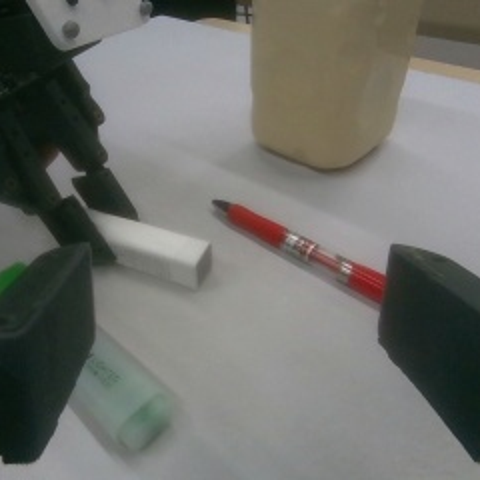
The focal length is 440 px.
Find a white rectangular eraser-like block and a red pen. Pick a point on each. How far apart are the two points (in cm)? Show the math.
White rectangular eraser-like block: at (155, 251), depth ≈ 22.1 cm
Red pen: at (359, 277), depth ≈ 21.1 cm
Difference in the image plane ≈ 10.1 cm
Depth difference = 22.1 - 21.1 = 1.0 cm
Distance = sqrt(difference in the image plane^2 + depth difference^2) = sqrt(10.1^2 + 1.0^2) = 10.1 cm
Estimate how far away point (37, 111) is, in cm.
22.3
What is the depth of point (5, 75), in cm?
18.5
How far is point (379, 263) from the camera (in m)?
0.23
